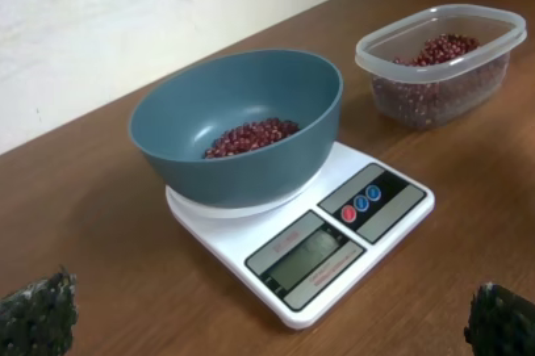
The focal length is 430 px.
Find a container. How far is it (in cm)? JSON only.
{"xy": [423, 95], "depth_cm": 39.0}
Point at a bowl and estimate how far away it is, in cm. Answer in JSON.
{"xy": [256, 86], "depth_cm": 40.8}
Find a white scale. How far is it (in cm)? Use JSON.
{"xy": [300, 244], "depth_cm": 30.6}
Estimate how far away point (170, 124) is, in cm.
37.9
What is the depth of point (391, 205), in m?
0.325
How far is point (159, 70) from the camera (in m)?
0.667
